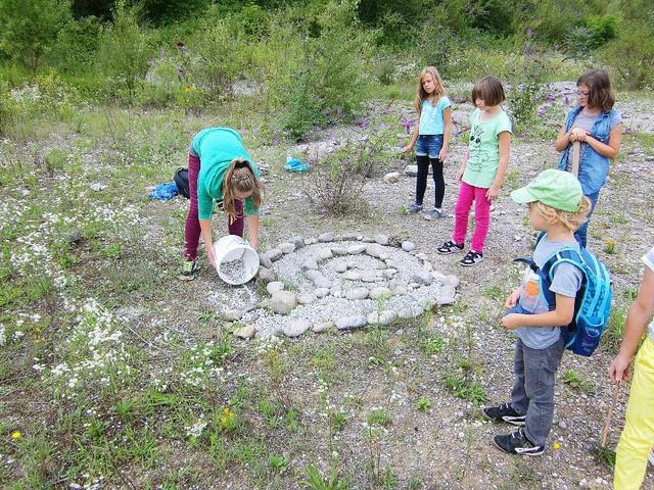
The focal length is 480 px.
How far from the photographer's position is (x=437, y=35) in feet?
43.8

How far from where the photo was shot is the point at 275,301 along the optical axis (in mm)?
3756

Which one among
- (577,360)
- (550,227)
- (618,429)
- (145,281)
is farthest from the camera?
(145,281)

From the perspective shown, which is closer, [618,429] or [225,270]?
[618,429]

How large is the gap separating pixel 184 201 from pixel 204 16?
1381 cm

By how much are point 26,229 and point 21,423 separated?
2.69 meters

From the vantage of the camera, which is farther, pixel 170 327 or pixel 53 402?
pixel 170 327

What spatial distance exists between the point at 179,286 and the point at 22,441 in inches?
65.5

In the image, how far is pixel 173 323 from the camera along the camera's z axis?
362 cm

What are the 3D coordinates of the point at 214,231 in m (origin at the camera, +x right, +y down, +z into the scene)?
(-1.17, -0.14, 4.96)

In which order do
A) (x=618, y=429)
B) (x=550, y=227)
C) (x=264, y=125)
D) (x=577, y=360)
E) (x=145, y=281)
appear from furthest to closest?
(x=264, y=125), (x=145, y=281), (x=577, y=360), (x=618, y=429), (x=550, y=227)

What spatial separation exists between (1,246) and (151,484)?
10.6 ft

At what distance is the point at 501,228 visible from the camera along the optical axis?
5062 mm

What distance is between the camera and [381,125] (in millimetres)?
8344

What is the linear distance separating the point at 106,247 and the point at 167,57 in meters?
8.64

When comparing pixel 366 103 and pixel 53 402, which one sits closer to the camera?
pixel 53 402

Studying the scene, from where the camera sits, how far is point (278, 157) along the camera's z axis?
277 inches

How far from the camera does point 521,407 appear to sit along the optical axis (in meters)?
2.71

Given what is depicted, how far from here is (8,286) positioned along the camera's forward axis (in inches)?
157

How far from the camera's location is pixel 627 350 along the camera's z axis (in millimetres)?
2061

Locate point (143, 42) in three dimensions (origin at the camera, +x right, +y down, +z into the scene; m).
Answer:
(-3.90, -4.32, 10.16)

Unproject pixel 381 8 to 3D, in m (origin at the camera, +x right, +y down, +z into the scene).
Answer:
(2.11, -9.12, 18.41)

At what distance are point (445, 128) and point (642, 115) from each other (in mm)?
6614
